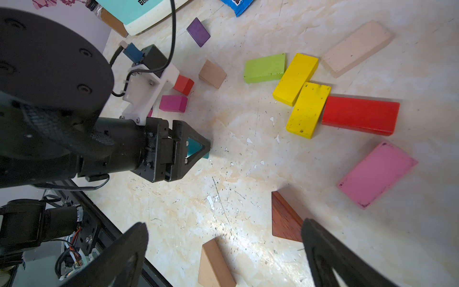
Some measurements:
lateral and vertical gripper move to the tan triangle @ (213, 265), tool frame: 0.014 metres to the left / 0.134 metres down
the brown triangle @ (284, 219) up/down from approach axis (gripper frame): 0.059 metres down
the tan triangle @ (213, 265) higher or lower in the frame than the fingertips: lower
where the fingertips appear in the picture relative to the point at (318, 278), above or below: above
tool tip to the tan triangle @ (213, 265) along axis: 0.050 metres
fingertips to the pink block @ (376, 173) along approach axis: 0.061 metres
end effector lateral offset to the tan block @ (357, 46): 0.152 metres to the right
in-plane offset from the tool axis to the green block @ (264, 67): 0.057 metres to the right / 0.068 metres up
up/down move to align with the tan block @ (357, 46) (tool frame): 0.093 metres up
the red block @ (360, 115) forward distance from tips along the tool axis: 0.100 metres
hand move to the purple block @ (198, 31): 0.055 metres to the left / 0.122 metres up / 0.316 metres forward
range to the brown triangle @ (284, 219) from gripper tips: 0.101 metres
